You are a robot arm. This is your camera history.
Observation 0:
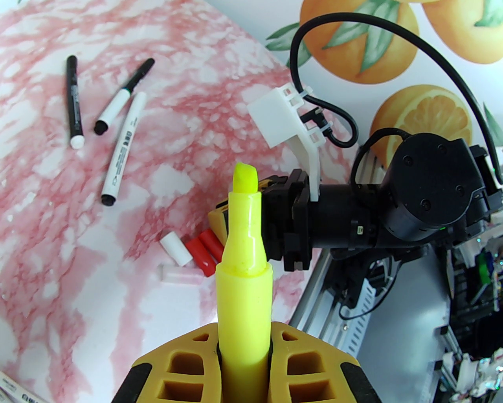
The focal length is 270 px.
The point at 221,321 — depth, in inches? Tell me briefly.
2.7 inches or so.
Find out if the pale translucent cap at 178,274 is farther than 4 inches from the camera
yes
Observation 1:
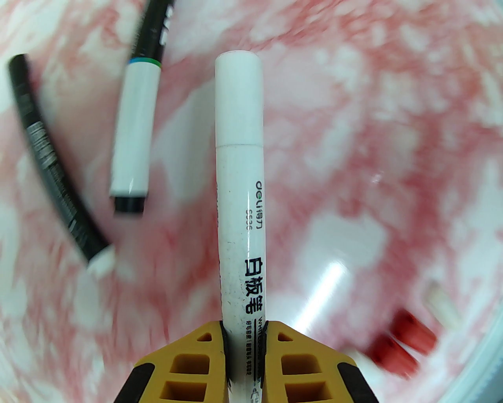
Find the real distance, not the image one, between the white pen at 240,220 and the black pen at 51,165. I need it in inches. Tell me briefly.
My estimate is 3.6 inches.
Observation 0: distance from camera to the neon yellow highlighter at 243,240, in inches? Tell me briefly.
Maybe 2.7 inches.
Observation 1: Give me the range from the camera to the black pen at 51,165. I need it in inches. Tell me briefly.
3.7 inches or so.
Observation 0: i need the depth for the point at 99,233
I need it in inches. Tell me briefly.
8.2 inches or so.
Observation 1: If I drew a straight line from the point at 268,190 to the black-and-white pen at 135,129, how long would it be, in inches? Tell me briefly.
It comes to 2.4 inches.
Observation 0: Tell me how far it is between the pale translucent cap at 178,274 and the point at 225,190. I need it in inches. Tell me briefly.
Roughly 4.5 inches.
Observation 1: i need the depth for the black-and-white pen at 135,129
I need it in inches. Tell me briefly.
Looks like 3.8 inches.
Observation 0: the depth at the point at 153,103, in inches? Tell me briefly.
11.6 inches, roughly.
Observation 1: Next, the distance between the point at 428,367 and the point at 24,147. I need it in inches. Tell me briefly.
Approximately 12.0 inches.
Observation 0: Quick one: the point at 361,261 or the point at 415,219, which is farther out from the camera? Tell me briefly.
The point at 361,261, by depth.
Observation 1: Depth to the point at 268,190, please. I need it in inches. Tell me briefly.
About 4.5 inches.
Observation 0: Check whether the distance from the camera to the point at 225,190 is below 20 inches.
yes
